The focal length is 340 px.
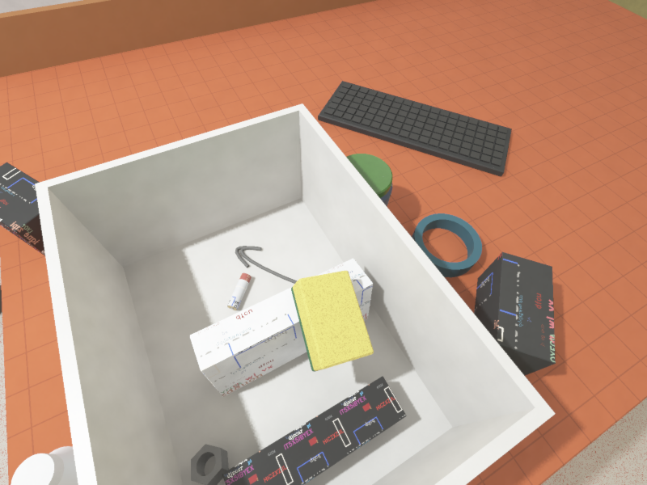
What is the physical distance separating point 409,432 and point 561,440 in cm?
17.5

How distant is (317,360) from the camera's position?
1.039 ft

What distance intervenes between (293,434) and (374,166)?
34.4 cm

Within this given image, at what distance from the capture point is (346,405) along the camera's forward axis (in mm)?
358

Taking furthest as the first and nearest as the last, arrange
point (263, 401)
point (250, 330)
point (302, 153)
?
point (302, 153) → point (263, 401) → point (250, 330)

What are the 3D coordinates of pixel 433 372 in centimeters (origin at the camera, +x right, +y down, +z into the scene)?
(12.1, 14.3, 37.5)

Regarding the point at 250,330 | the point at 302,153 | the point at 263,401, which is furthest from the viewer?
the point at 302,153

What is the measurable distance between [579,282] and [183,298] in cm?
56.7

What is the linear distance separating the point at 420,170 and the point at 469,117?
18.1cm

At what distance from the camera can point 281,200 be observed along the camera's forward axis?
540mm

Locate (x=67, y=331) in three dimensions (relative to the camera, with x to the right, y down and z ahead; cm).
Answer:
(-19.8, 6.8, 26.3)

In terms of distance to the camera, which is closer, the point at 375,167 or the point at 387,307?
the point at 387,307

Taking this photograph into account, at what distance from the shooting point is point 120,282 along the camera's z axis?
1.428 ft

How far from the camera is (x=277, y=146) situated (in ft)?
1.474

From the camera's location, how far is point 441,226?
0.539 metres

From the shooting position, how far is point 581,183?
2.001 ft

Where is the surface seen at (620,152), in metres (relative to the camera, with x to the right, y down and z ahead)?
(0.577, -0.175, 0.661)

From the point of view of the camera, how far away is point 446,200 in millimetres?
576

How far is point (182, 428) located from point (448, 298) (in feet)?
1.042

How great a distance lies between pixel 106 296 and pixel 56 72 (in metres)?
0.647

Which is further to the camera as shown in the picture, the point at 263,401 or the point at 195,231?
the point at 195,231

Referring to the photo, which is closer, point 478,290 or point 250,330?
point 250,330

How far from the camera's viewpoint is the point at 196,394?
394 millimetres
